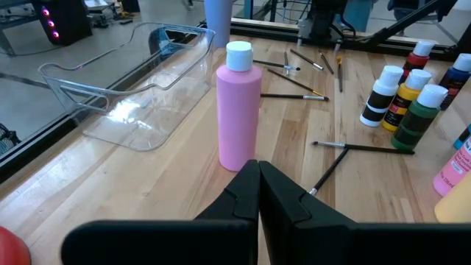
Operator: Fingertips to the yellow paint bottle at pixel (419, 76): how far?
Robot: Something like 35.6 cm.
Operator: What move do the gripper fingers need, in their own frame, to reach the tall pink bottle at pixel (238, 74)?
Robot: It needs 1.0 cm left, 3.0 cm up and 15.4 cm forward.
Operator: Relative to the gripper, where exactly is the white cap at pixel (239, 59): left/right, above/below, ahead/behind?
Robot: Estimate: 0.8 cm left, 4.5 cm up and 14.9 cm forward.
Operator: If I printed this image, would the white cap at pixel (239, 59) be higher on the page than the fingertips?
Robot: Yes.
